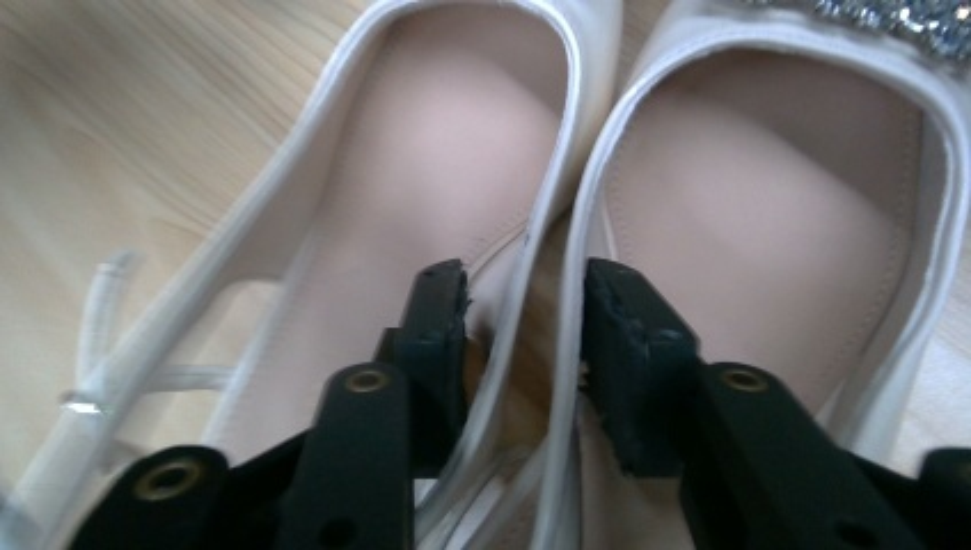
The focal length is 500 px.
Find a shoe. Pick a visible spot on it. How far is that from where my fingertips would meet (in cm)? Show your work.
Where the fingertips would meet: pixel (523, 312), depth ≈ 11.2 cm
Shoe: pixel (777, 177), depth ≈ 12.6 cm
Ahead = object depth - fingertip depth = 12.6 - 11.2 = 1.4 cm
Right of the fingertips ≈ 6.6 cm
Down from the fingertips ≈ -3.3 cm
Distance = sqrt(ahead^2 + right^2 + down^2) = sqrt(1.4^2 + 6.6^2 + (-3.3)^2) = 7.5 cm
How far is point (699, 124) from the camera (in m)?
0.128
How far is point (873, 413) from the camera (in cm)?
9.6
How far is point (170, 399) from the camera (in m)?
0.179
